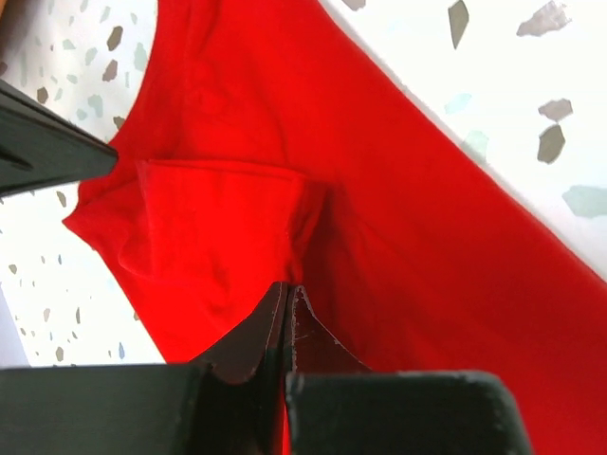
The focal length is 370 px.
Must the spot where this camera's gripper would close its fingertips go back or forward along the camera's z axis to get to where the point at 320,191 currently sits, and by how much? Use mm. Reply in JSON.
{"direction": "forward", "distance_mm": 26}

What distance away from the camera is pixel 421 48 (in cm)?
15.7

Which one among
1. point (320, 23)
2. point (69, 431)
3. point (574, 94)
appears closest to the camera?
point (69, 431)

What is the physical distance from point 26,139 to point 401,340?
0.619 feet

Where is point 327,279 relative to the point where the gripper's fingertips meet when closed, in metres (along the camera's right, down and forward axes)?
(0.017, -0.001, 0.030)

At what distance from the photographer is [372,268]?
17.0 centimetres

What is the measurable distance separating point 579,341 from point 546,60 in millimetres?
104

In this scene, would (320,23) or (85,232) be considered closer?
(320,23)

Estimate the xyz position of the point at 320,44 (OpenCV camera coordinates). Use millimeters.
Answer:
(5, -87, 171)

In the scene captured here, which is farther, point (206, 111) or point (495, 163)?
point (206, 111)

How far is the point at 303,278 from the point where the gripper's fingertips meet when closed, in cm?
3.3

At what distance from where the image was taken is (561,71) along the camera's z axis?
5.25 inches

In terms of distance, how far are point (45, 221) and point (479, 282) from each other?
1.216 ft

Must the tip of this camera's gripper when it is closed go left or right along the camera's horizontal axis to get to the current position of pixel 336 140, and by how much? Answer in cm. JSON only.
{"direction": "right", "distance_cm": 2.0}

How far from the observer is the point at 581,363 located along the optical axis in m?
0.13

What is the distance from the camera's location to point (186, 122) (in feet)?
0.73

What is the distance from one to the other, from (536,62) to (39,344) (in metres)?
0.47

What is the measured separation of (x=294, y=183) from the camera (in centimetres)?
17.6

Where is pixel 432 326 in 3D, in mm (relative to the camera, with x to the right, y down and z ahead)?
(53, 41, 159)

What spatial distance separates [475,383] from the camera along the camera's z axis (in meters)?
0.03

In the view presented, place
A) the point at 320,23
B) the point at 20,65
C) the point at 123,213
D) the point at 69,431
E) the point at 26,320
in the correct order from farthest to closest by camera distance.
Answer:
the point at 26,320 → the point at 20,65 → the point at 123,213 → the point at 320,23 → the point at 69,431

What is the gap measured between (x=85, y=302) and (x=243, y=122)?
9.19 inches

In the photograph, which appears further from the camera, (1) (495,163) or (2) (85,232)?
(2) (85,232)

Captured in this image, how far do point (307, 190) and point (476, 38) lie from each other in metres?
0.09

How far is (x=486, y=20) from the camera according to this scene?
14.4 centimetres

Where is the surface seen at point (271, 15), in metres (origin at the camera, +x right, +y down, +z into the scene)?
(-0.019, -0.107, 0.183)

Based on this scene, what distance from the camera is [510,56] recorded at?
0.14 m
